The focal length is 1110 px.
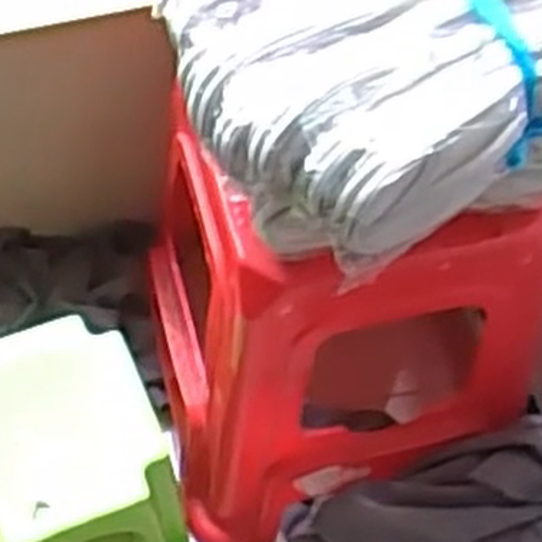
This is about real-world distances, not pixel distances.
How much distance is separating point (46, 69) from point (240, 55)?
0.397 metres

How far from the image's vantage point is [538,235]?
98.6 cm

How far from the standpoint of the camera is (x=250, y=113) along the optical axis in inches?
30.76

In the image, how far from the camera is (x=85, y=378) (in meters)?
1.132

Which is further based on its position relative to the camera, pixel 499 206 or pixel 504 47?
pixel 499 206

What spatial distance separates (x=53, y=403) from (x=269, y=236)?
0.346 metres

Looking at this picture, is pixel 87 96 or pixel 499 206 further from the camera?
pixel 87 96

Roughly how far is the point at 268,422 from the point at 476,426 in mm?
233

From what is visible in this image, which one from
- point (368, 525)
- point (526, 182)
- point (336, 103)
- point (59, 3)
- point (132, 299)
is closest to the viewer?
point (336, 103)

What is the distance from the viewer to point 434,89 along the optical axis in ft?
2.569

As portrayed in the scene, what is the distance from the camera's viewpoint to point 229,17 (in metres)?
0.818

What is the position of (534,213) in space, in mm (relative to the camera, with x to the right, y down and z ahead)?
(224, -49, 970)

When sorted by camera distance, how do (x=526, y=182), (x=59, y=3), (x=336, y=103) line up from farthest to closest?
(x=59, y=3) → (x=526, y=182) → (x=336, y=103)

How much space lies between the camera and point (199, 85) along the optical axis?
82.5 cm

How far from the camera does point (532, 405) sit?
4.108 ft

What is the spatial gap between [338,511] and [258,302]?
13.74 inches

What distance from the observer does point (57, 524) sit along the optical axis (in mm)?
1079

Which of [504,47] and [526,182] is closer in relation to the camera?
[504,47]

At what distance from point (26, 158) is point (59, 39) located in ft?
0.751

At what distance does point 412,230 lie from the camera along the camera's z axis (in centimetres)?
80.3

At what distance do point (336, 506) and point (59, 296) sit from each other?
41.8 centimetres

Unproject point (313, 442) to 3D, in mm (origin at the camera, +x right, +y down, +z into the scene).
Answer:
(45, 181, 1175)

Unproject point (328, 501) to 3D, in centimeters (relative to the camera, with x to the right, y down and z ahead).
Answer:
(6.2, 25.3, 122.8)
